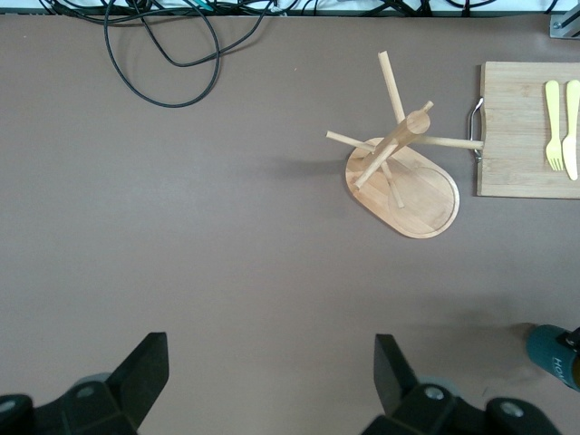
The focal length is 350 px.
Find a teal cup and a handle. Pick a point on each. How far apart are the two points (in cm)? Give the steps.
Teal cup: pixel (550, 352), depth ≈ 55.4 cm
Handle: pixel (553, 88), depth ≈ 61.1 cm
Difference across the image ≈ 44.5 cm
Depth difference = 61.1 − 55.4 = 5.7 cm
Total distance = √(difference across the image² + depth difference²) = √(44.5² + 5.7²) = 44.9 cm
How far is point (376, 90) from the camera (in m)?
0.644
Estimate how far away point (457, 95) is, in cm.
63.9
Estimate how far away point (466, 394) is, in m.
0.642
